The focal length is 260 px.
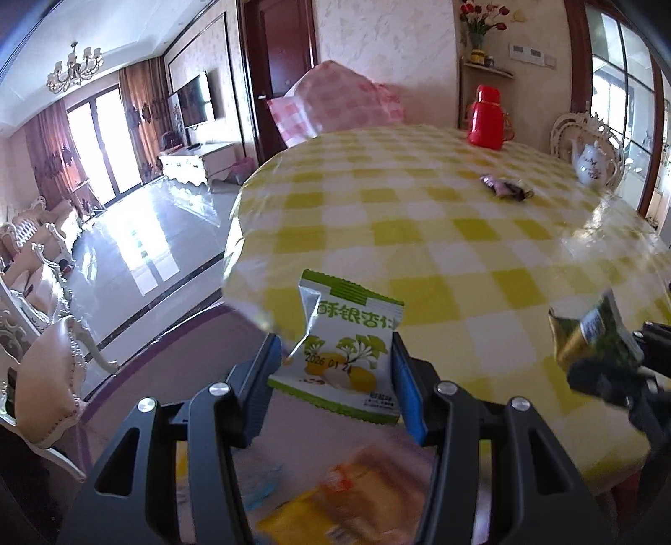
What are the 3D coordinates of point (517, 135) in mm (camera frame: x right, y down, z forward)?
(1174, -904, 1168)

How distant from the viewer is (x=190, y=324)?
0.762ft

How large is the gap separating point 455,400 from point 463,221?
0.31 metres

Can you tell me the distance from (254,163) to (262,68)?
1124 millimetres

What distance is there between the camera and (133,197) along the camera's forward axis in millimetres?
3309

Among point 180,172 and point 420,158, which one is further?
point 180,172

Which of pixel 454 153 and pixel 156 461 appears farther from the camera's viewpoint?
pixel 454 153

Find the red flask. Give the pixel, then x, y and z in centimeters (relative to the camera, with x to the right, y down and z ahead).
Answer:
[486,118], at (51.4, -53.4, 64.2)

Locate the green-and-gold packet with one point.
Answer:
[587, 336]

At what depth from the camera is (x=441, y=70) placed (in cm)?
100.9

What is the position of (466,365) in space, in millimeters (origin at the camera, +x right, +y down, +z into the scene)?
(97, 66, 165)

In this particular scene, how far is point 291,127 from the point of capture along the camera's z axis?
1140mm

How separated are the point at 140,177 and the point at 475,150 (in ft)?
16.87

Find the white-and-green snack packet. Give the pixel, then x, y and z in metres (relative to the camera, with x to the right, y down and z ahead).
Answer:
(350,347), at (0.007, 0.030, 0.105)

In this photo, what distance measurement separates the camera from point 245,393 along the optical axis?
7.5 centimetres

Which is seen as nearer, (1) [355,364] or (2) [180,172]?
(1) [355,364]

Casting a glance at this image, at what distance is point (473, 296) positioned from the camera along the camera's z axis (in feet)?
0.71

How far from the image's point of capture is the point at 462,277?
9.26 inches

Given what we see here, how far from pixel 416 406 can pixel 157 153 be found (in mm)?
5363

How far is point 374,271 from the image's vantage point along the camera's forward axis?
25.1 centimetres

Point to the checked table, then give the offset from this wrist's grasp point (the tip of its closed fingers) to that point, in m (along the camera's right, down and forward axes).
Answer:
(440,217), offset (0.145, -0.114, 0.196)
